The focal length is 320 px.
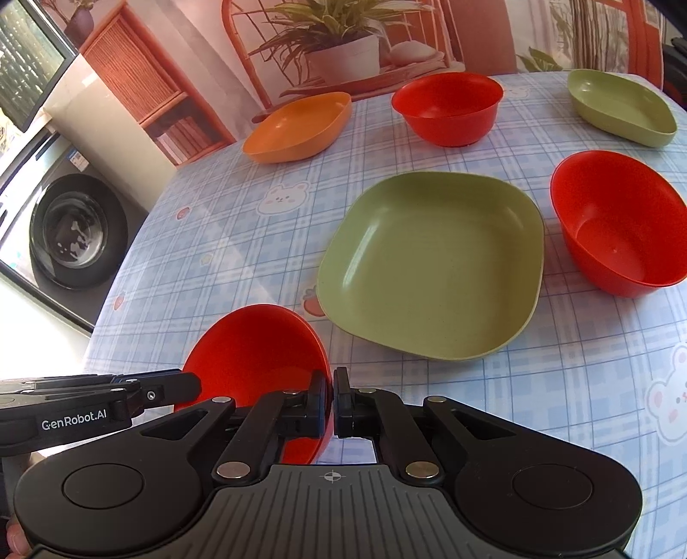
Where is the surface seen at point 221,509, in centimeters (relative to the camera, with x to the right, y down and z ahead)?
(-1.8, 3.6, 4.5)

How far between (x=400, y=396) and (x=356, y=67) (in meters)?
0.60

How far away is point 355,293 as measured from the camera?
0.776 feet

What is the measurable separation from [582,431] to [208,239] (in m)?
0.41

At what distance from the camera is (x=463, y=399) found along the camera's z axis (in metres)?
0.18

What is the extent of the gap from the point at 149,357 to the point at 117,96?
0.70 metres

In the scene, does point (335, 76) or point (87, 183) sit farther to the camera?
point (87, 183)

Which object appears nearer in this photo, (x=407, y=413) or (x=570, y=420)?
(x=407, y=413)

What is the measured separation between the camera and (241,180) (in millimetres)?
424

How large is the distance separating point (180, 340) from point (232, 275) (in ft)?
0.28

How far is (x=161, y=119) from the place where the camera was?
0.63 meters

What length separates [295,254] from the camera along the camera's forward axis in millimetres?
298

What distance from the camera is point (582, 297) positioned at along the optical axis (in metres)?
0.17

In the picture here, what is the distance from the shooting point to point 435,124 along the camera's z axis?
0.833ft

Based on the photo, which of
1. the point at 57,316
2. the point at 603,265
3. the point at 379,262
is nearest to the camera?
the point at 603,265

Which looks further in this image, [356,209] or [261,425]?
[356,209]

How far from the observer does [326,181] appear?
0.34 metres

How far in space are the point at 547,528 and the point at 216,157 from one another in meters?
0.63

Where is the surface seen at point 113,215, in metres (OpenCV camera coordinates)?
(-0.969, -0.377, 1.178)

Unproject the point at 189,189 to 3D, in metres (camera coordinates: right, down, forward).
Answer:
(-0.238, -0.188, 0.492)

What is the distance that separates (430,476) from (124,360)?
388 mm

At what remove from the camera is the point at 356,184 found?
317 millimetres

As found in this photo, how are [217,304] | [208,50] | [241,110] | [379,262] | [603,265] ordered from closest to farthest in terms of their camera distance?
[603,265], [379,262], [217,304], [208,50], [241,110]
